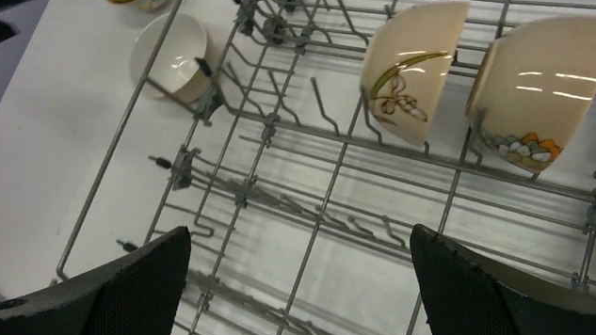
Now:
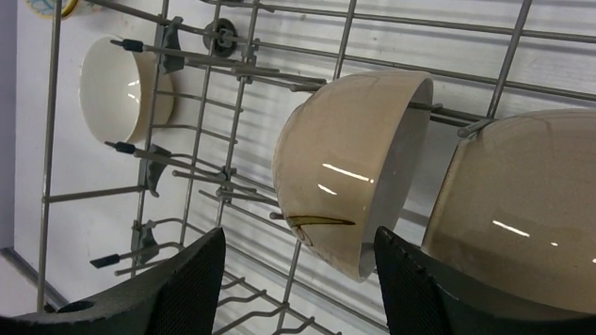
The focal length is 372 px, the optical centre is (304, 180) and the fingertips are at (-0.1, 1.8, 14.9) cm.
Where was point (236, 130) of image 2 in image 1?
[287, 85]
